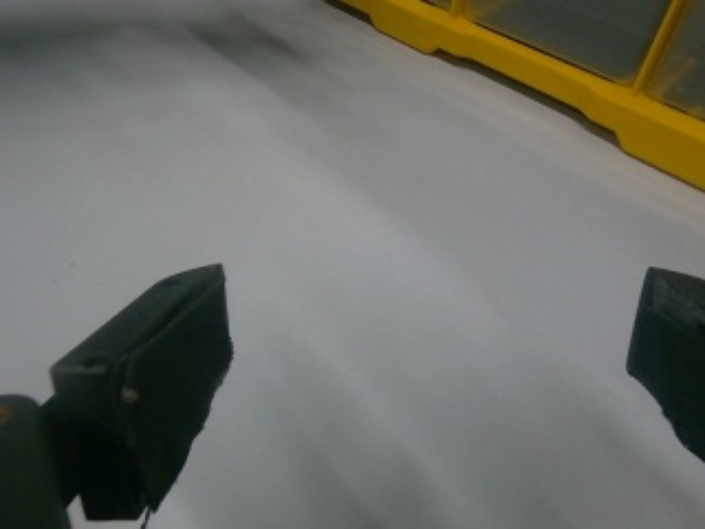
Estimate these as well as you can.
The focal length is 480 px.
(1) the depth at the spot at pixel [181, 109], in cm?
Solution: 27.7cm
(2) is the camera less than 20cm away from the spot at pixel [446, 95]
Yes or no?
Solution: no
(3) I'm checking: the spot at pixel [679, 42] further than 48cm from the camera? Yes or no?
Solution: no
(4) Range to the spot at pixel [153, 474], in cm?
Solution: 6.8cm
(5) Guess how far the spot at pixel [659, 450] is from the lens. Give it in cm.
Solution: 14.5cm
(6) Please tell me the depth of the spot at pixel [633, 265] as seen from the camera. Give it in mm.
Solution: 193mm
